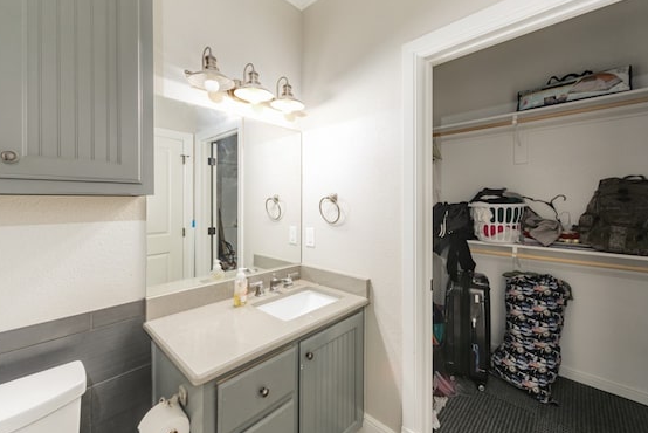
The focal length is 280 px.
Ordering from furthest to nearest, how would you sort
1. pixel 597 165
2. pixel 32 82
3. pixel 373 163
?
pixel 597 165 > pixel 373 163 > pixel 32 82

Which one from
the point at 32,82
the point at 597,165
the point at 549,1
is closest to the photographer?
the point at 32,82

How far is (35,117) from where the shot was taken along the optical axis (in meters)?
0.88

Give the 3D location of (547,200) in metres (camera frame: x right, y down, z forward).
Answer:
(1.72, -0.12, 2.08)

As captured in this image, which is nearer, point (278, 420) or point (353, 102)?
point (278, 420)

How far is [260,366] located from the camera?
1.06m

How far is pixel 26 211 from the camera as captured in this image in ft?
3.56

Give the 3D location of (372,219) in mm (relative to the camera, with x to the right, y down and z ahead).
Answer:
(280, 20, 1582)

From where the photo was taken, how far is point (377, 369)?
155 cm

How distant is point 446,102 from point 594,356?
7.67ft

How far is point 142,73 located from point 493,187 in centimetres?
244

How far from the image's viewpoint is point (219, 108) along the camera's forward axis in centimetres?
160

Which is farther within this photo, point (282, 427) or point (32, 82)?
point (282, 427)

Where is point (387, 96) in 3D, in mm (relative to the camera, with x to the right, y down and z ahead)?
(345, -632, 1512)

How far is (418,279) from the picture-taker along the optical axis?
4.53 ft

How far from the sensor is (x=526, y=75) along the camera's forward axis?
2175 mm

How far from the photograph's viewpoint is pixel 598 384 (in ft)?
6.15

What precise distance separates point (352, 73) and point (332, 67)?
182 mm

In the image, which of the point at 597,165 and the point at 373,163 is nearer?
the point at 373,163

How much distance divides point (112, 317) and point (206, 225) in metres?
0.58

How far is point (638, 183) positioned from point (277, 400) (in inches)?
94.9

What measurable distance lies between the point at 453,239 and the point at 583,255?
2.86ft

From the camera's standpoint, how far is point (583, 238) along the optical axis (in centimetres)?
183
